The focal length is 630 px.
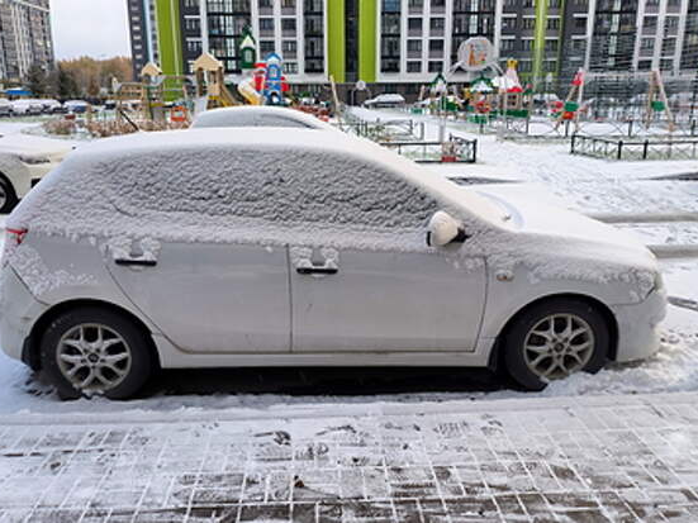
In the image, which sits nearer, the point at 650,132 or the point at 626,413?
the point at 626,413

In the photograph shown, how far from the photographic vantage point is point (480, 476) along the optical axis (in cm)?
307

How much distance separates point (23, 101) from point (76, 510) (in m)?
61.8

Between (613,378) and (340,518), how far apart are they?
2.40m

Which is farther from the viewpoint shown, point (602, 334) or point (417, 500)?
point (602, 334)

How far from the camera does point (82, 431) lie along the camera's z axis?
11.1ft

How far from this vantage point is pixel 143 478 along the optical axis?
3005mm

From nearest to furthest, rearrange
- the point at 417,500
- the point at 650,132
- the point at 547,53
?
1. the point at 417,500
2. the point at 650,132
3. the point at 547,53

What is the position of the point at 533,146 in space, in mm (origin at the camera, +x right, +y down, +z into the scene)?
(6285, -3922, 21555)

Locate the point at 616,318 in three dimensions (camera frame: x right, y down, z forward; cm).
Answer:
(173, 37, 412)

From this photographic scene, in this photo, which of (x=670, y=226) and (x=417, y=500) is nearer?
(x=417, y=500)

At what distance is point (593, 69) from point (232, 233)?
4579 cm

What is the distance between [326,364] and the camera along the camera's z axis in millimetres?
4021

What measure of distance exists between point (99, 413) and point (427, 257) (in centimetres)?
214

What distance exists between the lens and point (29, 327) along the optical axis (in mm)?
3855

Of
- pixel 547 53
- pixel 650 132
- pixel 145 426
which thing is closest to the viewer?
pixel 145 426

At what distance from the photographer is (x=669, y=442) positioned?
335cm

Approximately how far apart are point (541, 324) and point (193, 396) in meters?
2.32

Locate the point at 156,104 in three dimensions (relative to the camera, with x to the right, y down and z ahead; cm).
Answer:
(-769, -627, 2489)

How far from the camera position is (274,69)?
71.8 feet

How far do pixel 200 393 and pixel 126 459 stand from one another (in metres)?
1.08

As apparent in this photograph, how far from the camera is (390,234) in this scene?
384 cm

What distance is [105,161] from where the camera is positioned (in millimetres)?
3911
